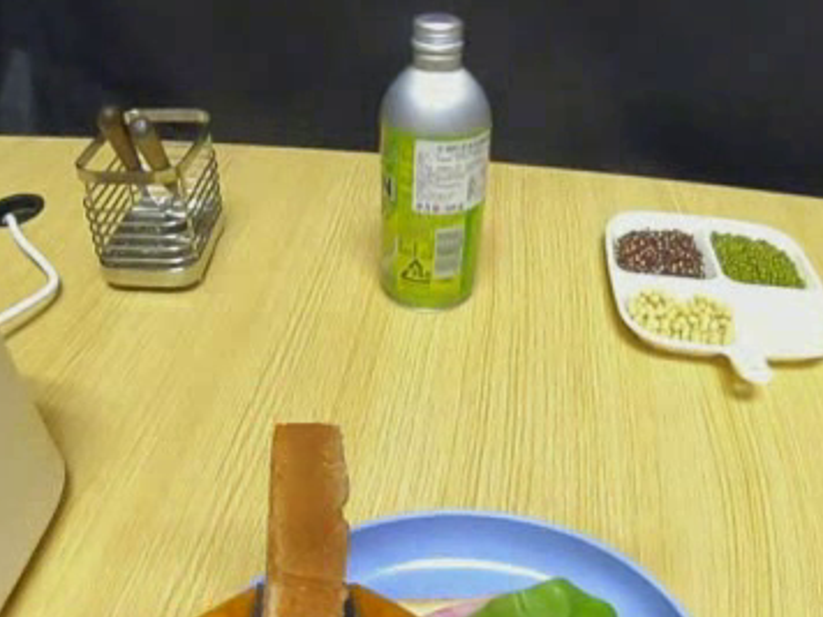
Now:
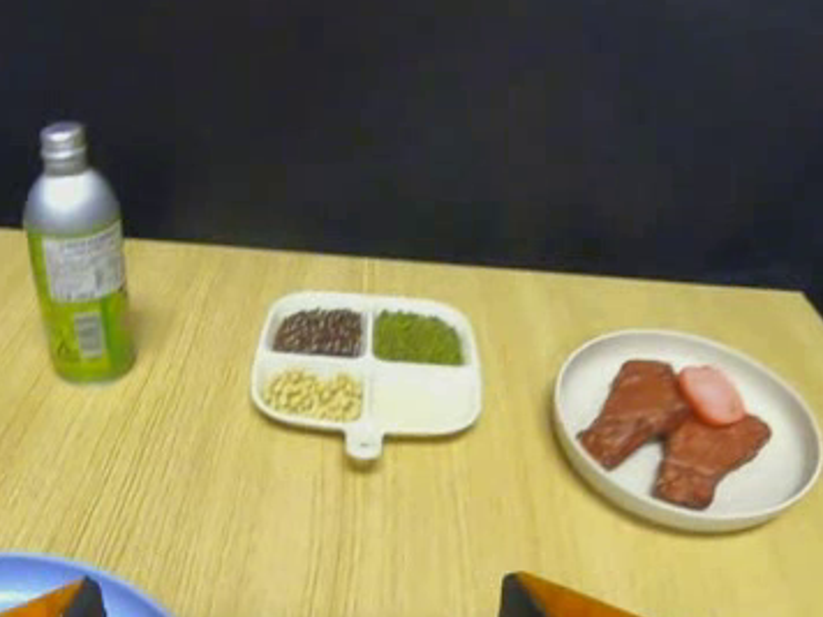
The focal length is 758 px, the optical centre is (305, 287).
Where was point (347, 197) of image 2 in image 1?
[640, 120]
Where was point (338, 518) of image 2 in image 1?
[735, 447]
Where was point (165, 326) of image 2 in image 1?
[491, 247]
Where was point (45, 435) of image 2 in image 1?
[397, 369]
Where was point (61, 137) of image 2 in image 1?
[437, 28]
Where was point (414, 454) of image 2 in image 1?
[785, 379]
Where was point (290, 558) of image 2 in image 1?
[701, 491]
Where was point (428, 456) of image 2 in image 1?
[797, 381]
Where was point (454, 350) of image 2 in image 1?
[793, 273]
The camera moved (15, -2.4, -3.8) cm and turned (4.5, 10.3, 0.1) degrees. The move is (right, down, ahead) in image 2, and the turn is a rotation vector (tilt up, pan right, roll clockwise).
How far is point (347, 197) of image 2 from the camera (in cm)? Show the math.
Match in image 1: (640, 120)
Lens distortion: too large to triangulate
Depth by eye: about 74.3 cm
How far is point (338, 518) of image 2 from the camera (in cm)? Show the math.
Match in image 1: (735, 447)
Lens distortion: too large to triangulate
Depth by eye: about 42.1 cm
